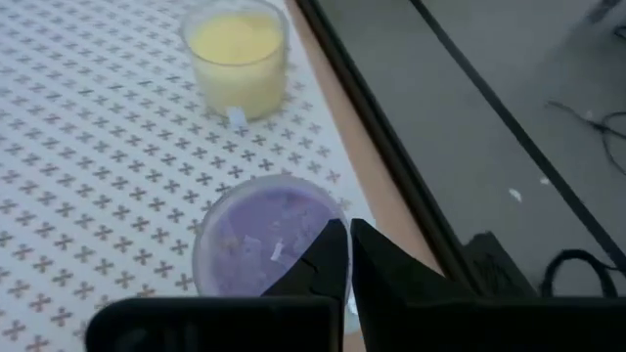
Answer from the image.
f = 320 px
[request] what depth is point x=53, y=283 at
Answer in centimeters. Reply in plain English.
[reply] The depth is 15.0 cm.
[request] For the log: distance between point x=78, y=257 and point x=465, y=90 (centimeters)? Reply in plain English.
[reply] Straight line: 163.6 cm.
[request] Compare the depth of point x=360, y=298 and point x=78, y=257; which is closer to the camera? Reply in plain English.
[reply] The nearer one is point x=360, y=298.
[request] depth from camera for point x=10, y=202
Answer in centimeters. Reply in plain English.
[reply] Somewhere near 16.7 cm.
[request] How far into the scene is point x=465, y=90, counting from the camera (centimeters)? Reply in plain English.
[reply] It's about 149.2 cm away.
